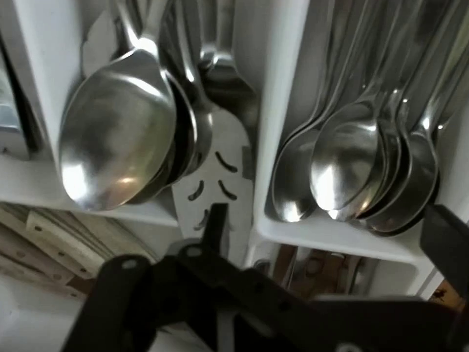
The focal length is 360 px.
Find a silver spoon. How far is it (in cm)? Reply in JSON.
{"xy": [118, 127], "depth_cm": 18.5}
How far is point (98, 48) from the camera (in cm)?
19.3
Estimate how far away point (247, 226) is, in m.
0.22
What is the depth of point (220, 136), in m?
0.21
